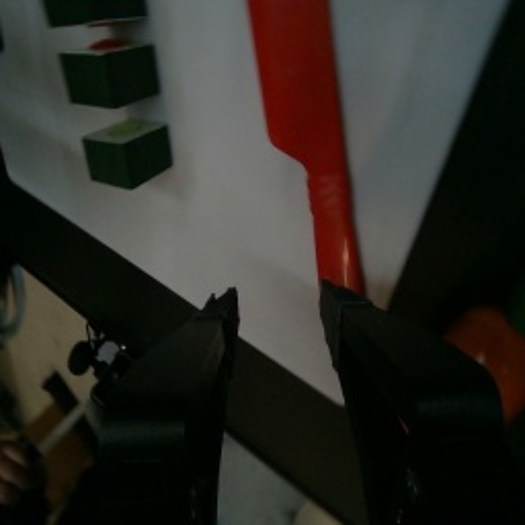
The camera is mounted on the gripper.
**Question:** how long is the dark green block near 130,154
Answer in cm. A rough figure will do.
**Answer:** I'd say 5 cm.

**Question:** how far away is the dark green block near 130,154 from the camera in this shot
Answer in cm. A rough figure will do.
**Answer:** Maybe 18 cm.

